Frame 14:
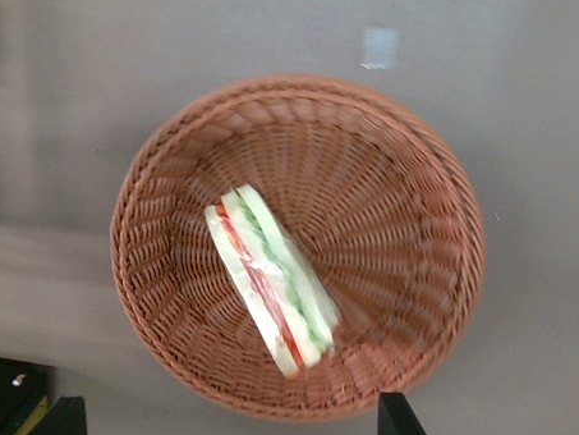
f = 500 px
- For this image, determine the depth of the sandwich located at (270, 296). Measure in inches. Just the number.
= 14.1
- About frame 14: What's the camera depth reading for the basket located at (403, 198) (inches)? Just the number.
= 16.6
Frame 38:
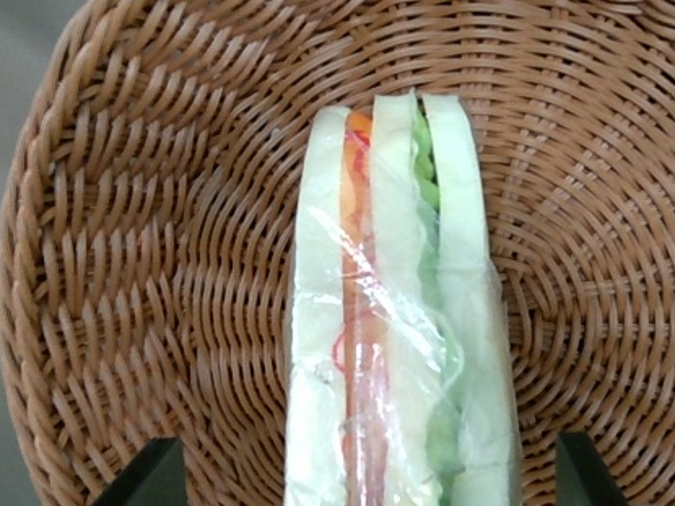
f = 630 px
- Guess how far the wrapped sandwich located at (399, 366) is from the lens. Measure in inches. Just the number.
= 5.7
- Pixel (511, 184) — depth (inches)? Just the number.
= 8.1
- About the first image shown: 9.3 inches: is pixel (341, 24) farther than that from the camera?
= yes
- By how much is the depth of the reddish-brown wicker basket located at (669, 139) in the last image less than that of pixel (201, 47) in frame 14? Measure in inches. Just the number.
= 8.4
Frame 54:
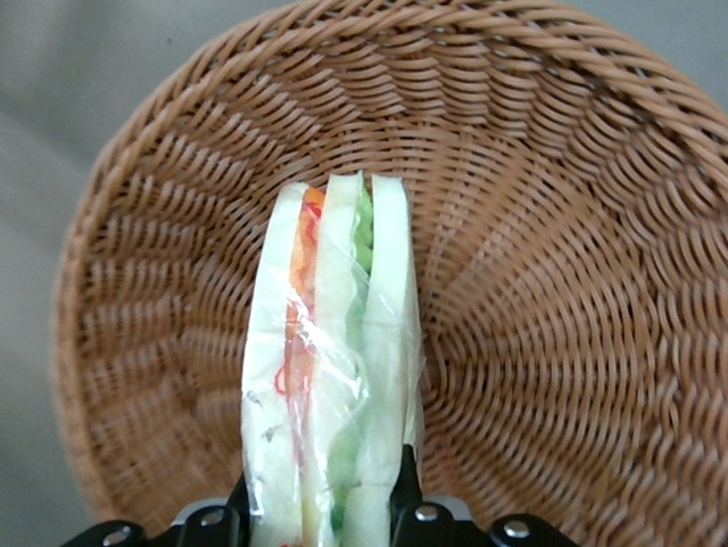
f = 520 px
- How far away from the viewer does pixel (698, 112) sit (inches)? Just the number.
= 6.5
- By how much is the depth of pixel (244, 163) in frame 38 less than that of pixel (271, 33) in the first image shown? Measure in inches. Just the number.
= 6.8
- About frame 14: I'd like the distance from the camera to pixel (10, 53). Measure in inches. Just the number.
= 16.0
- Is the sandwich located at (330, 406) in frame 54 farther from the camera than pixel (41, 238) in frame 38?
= no
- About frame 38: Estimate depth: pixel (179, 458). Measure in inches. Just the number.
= 6.0
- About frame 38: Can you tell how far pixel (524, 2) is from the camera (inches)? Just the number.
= 7.7
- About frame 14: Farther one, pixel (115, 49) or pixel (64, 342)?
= pixel (64, 342)
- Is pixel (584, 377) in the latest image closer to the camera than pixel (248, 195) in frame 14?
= yes
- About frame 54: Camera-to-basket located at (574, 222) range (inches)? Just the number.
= 8.6
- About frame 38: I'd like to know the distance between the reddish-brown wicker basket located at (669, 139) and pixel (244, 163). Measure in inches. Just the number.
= 5.6
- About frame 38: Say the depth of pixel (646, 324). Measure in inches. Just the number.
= 7.9
